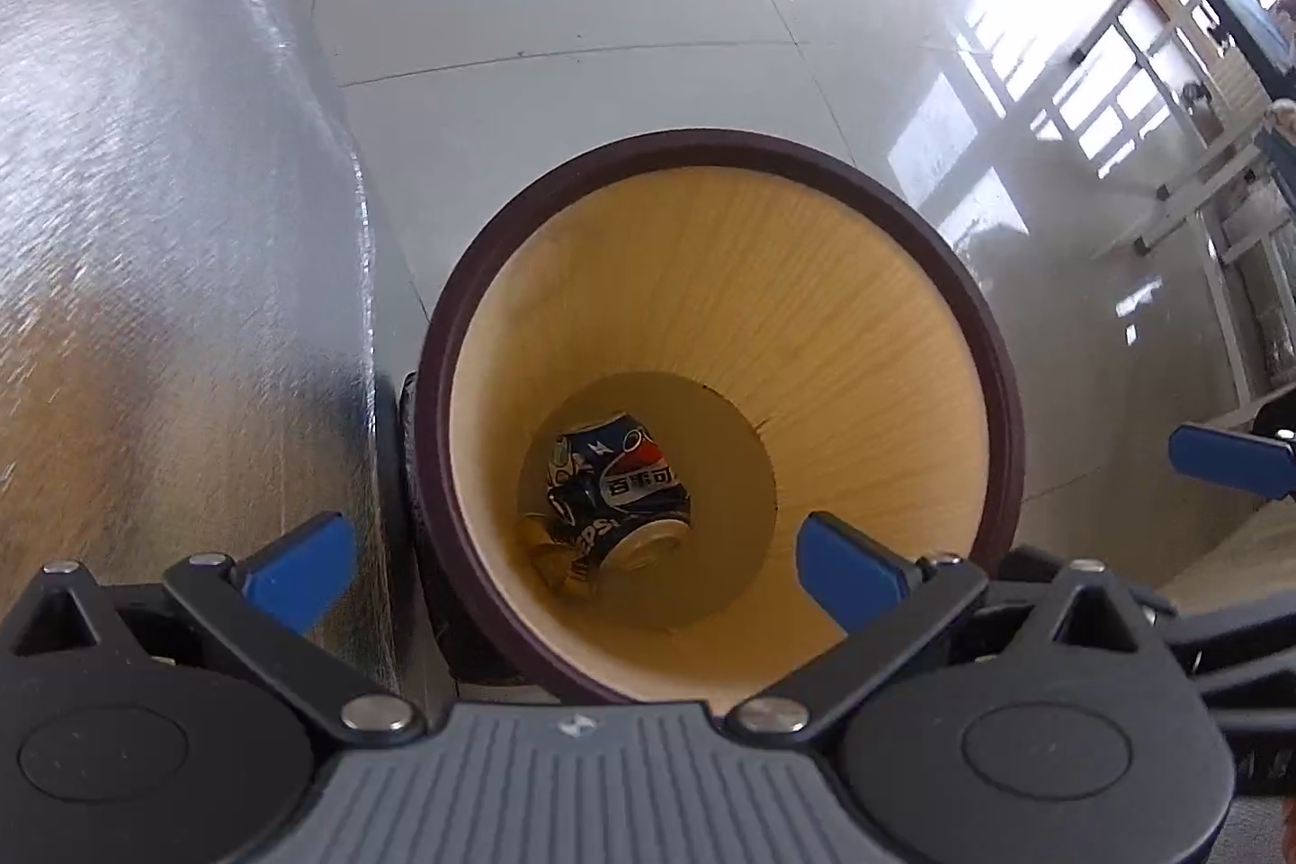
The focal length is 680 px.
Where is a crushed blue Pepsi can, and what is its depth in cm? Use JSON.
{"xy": [613, 491], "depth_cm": 44.8}
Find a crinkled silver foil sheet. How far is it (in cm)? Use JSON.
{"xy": [138, 316], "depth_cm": 16.9}
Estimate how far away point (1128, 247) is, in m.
0.922
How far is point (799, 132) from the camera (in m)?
0.929
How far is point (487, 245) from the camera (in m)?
0.255
